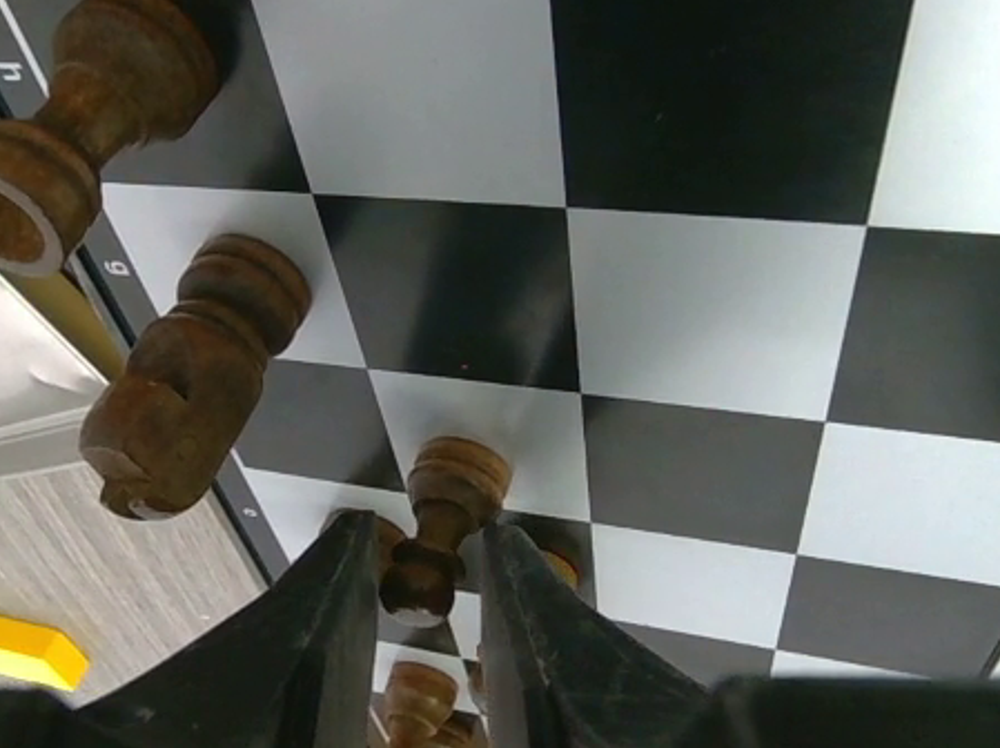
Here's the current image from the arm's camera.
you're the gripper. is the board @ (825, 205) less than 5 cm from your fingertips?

no

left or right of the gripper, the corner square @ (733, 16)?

right

